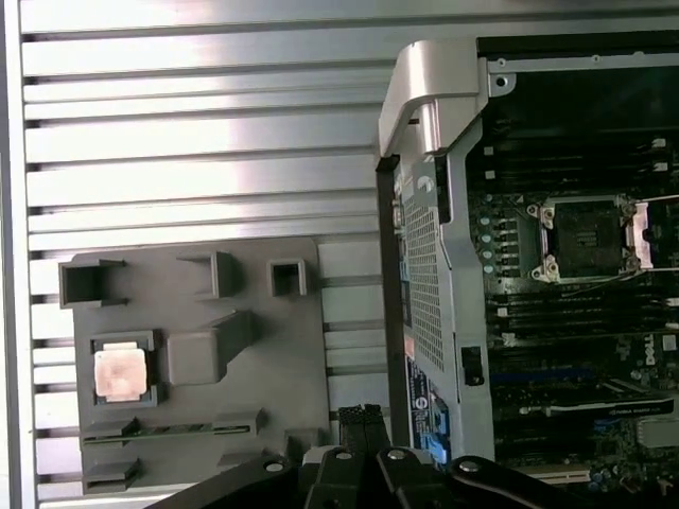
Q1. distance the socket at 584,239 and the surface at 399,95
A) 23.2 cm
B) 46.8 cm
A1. A

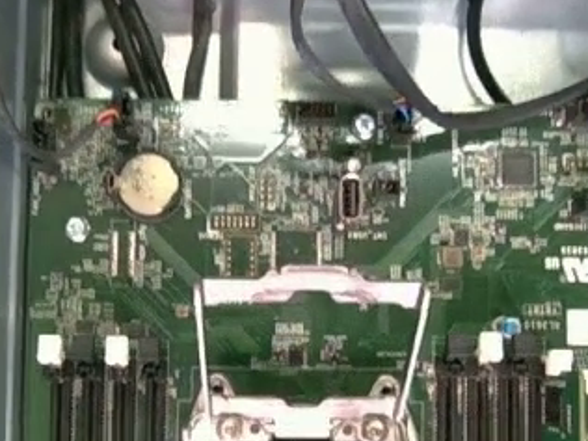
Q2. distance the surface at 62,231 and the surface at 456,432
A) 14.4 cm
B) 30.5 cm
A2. A

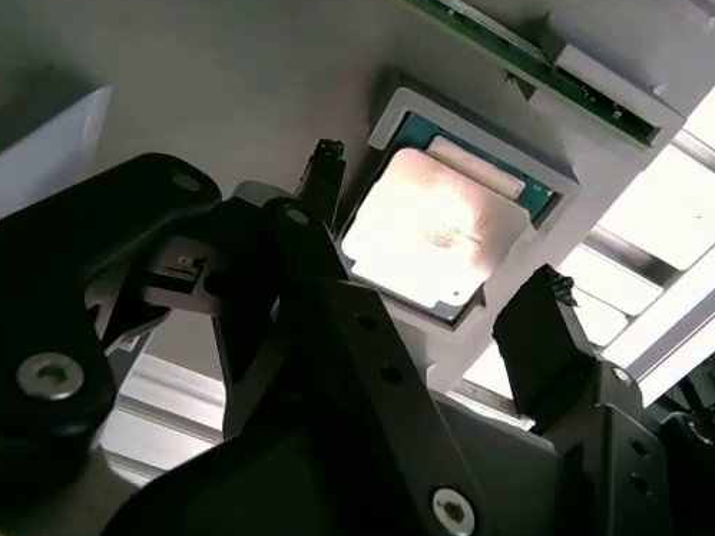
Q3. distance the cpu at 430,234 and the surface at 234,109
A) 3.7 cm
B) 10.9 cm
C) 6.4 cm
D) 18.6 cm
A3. C

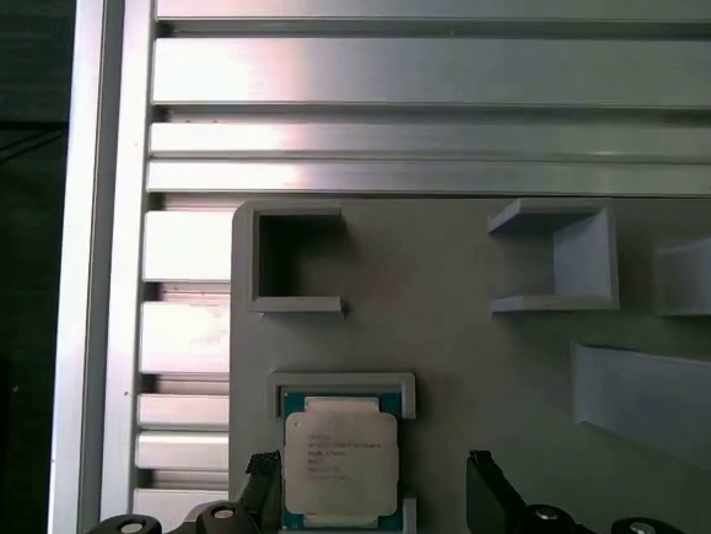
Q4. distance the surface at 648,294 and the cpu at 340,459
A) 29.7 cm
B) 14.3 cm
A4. B

